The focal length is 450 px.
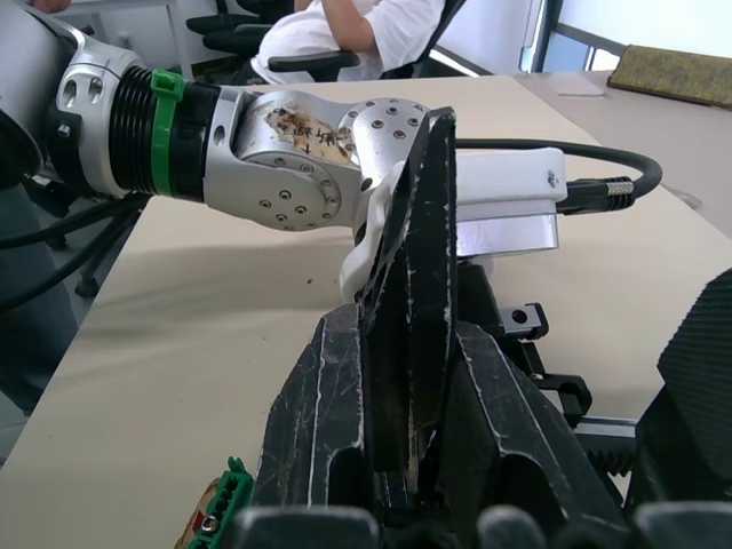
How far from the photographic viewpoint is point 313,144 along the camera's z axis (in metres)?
0.20

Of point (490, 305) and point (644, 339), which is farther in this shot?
point (644, 339)

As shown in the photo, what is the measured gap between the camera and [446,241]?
2.92 inches

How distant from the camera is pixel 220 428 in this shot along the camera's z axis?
18.6cm

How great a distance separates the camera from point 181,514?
0.16 metres

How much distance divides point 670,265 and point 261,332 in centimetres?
24.2

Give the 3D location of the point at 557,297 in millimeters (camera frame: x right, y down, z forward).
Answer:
(103, 16, 248)

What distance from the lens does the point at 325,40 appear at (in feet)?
3.72

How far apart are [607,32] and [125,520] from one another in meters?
1.31

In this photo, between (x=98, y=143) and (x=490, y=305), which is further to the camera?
(x=98, y=143)

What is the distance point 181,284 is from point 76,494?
122 mm

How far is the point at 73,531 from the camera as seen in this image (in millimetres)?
154

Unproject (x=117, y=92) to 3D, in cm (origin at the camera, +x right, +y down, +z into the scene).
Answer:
(-10.6, -7.4, 18.6)

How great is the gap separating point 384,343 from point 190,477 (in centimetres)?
13.3

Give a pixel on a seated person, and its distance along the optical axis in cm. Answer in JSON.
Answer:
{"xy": [366, 33], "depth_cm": 110.9}

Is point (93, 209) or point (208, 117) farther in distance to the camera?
point (93, 209)

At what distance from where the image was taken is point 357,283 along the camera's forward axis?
0.17 m

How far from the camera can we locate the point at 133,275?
26.8 cm
